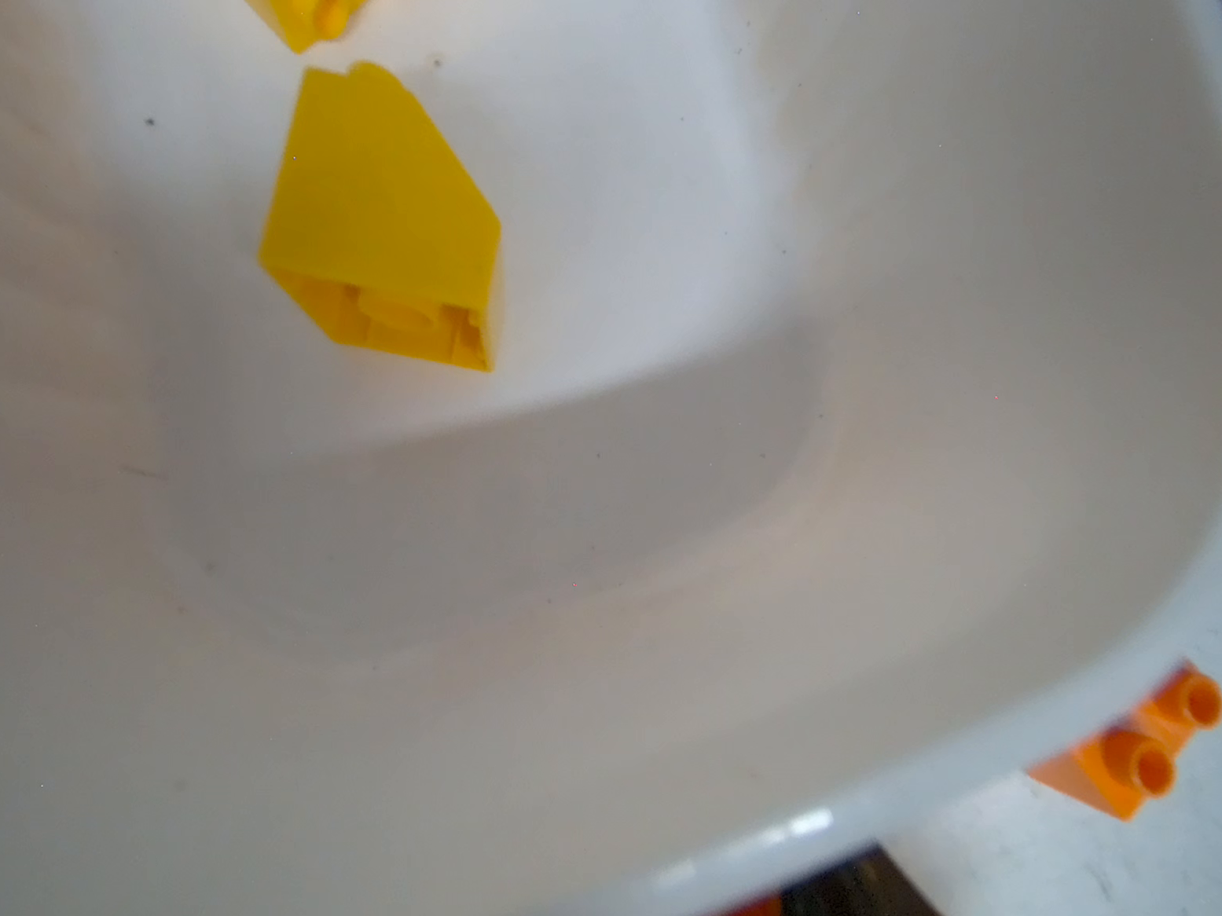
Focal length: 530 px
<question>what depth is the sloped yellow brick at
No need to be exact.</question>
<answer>7 cm.</answer>
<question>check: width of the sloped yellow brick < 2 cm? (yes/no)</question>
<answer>No.</answer>
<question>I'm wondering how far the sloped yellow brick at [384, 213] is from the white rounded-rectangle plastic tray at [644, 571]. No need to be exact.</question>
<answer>7 cm.</answer>
